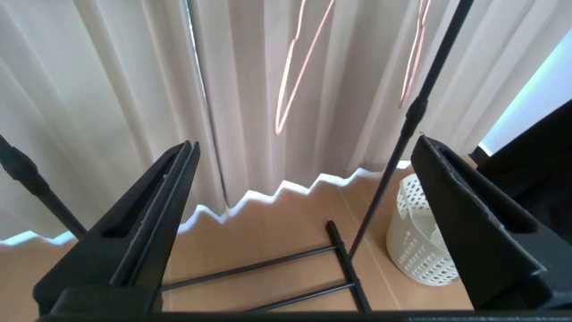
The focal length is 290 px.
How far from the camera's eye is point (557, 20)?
104.1 cm

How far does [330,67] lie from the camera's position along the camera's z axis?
0.934m

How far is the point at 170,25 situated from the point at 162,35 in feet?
0.131

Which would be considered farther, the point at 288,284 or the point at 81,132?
the point at 288,284

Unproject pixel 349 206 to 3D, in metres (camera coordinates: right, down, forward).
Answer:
(0.325, 0.220, 1.433)

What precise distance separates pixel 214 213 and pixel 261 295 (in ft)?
1.317

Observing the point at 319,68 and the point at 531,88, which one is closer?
the point at 319,68

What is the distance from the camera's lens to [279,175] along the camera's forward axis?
1.298 m

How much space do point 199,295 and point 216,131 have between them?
0.652 m

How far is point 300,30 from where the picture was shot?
2.795 feet

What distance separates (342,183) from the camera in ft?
4.977

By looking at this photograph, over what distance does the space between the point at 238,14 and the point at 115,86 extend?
1.277 ft

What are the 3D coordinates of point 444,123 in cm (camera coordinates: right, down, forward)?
(75.5, -17.4, 135.1)

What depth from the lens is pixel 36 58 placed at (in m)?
0.691

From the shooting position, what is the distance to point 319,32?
85.1 centimetres

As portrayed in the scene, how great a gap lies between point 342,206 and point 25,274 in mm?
1367

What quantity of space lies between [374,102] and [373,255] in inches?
25.67

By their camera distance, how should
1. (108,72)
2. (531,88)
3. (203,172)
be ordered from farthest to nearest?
1. (531,88)
2. (203,172)
3. (108,72)

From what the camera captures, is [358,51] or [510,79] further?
[510,79]

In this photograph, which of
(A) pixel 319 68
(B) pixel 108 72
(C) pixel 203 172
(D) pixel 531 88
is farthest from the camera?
(D) pixel 531 88

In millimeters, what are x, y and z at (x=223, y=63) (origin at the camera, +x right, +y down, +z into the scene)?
(-168, -279, 838)

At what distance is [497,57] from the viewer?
43.68 inches

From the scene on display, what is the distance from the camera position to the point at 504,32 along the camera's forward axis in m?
1.025
